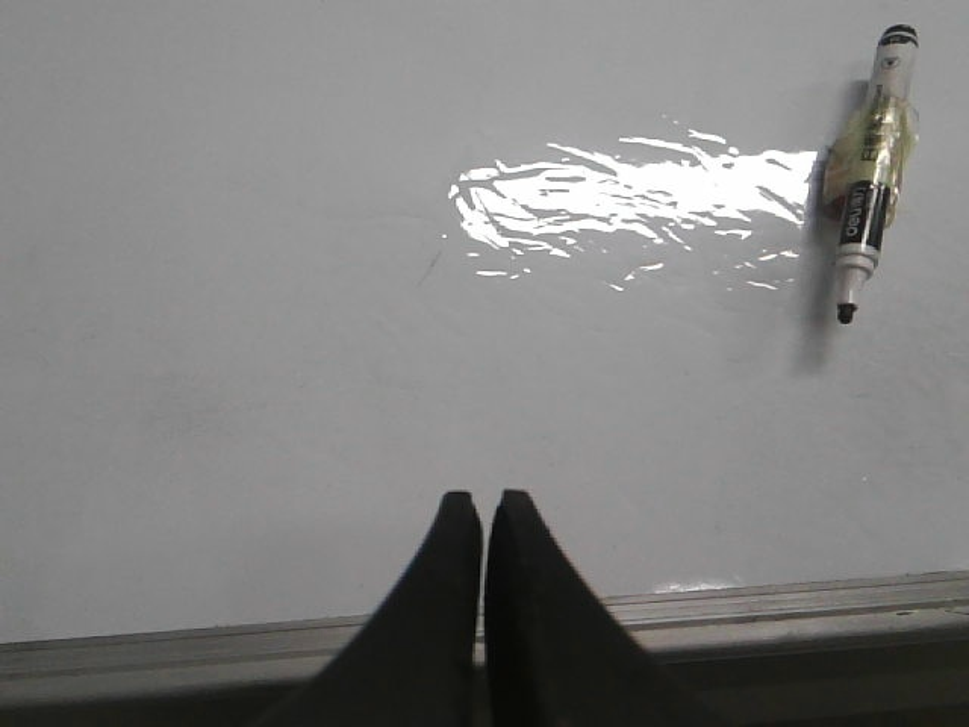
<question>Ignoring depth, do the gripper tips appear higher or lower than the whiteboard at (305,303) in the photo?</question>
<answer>Lower</answer>
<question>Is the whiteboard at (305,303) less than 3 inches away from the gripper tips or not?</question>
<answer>No</answer>
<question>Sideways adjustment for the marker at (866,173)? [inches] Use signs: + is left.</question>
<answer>-5.7</answer>
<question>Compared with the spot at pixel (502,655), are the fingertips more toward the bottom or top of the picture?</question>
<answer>Top</answer>
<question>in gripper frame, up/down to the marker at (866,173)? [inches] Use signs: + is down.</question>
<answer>-1.1</answer>
